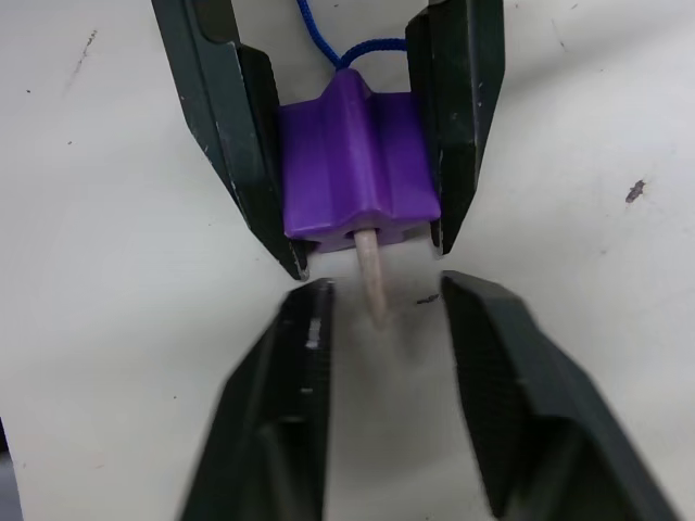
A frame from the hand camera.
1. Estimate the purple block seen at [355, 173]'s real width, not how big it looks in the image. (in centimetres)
roughly 3.0 centimetres
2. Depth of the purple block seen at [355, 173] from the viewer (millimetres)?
That's 82 millimetres.
